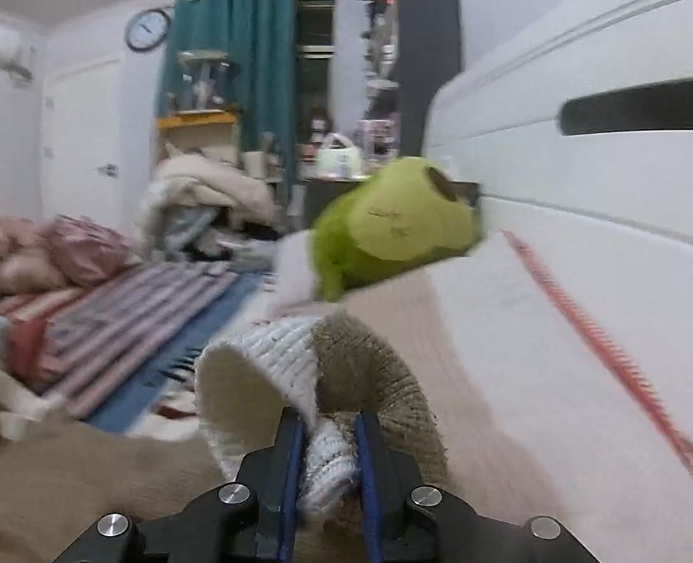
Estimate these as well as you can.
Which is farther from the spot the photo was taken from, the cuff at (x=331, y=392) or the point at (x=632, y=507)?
The point at (x=632, y=507).
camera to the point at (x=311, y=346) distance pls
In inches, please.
5.0 in.
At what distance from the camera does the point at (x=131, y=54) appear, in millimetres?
2599 mm.
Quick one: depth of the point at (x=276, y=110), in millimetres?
2706 mm.
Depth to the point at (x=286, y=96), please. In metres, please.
2.693 m.
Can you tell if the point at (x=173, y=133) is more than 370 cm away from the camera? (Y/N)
N.
